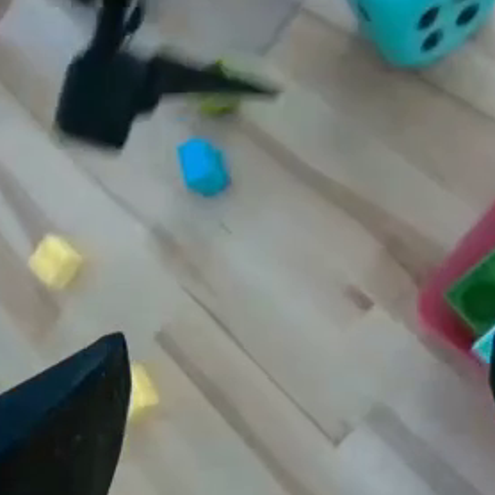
width across the blue block at (198, 155) = 32 mm
estimated depth of the blue block at (198, 155) = 423 mm
